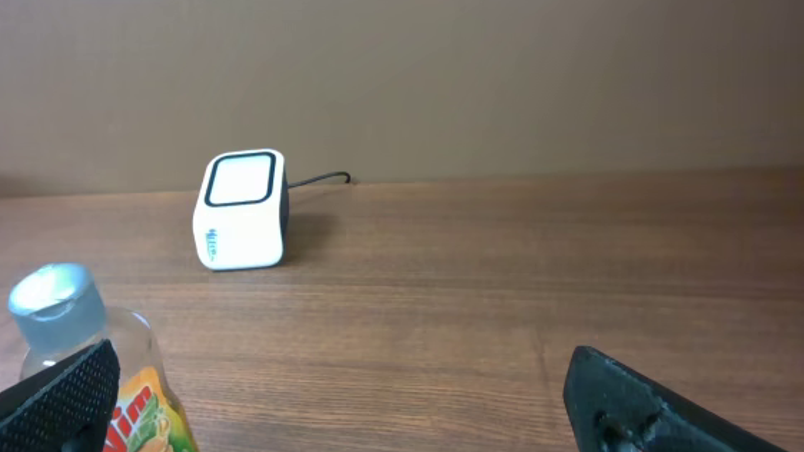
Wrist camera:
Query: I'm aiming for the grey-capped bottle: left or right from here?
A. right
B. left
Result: B
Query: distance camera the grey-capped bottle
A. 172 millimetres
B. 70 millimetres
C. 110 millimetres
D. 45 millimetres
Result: A
